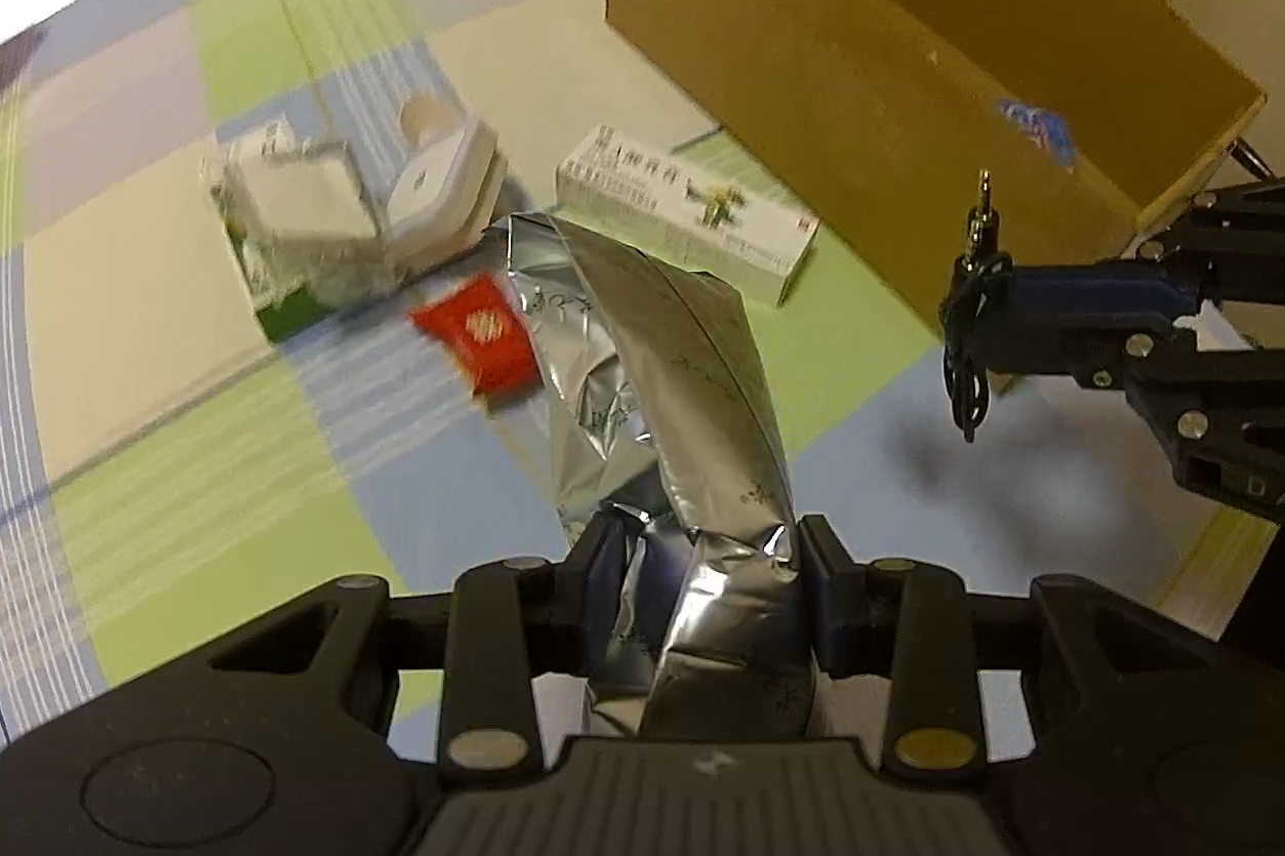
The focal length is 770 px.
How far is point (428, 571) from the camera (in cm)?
27.8
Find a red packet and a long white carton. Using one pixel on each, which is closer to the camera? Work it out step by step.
Red packet: pixel (480, 337), depth: about 31.1 cm
Long white carton: pixel (690, 214), depth: about 35.8 cm
Depths: 31.1 < 35.8
Closer to the camera: red packet
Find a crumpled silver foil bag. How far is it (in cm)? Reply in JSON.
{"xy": [675, 389], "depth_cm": 13.5}
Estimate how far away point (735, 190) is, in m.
0.369
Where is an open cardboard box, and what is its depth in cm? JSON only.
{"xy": [895, 40], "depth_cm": 29.0}
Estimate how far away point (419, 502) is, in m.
0.293
